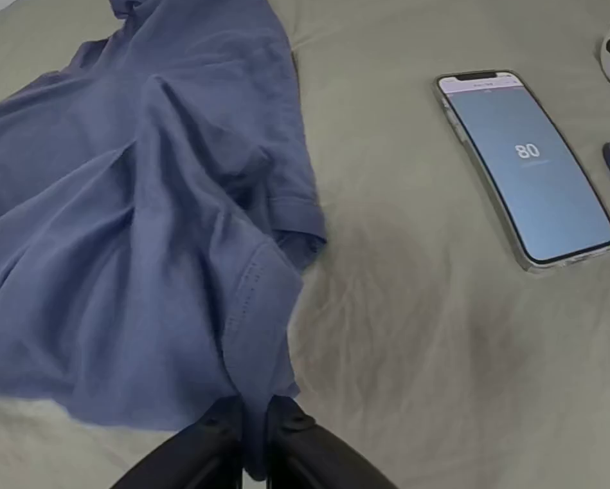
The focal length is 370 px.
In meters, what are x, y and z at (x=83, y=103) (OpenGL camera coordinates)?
(-0.183, 0.121, -0.254)

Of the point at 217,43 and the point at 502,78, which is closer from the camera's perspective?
the point at 502,78

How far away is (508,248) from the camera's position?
17.4 centimetres

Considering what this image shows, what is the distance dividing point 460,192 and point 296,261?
99 millimetres

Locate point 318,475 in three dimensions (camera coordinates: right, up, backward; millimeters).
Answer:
(4, -49, -68)

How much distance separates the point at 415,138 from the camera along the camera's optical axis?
0.210 meters

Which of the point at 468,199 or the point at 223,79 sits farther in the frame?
the point at 223,79

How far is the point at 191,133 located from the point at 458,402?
20.0 centimetres

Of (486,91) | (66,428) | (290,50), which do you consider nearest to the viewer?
(66,428)

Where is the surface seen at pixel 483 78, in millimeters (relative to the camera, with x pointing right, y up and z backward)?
(132, 118, -228)

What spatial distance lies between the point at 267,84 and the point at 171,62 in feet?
0.297

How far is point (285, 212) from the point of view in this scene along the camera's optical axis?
0.603 feet

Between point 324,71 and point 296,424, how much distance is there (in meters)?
0.234

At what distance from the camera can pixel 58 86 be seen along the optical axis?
0.263m

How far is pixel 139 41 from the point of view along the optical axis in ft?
0.875

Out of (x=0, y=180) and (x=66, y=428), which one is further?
(x=0, y=180)

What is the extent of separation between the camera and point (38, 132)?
0.245 m

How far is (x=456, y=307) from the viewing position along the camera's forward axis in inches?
6.42

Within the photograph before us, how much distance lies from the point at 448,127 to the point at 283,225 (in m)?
0.124

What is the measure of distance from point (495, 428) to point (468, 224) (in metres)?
0.101

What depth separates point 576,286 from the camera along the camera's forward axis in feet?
0.525

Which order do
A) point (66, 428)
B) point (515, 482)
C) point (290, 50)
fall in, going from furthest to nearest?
point (290, 50)
point (66, 428)
point (515, 482)

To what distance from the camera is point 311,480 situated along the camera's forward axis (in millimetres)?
67
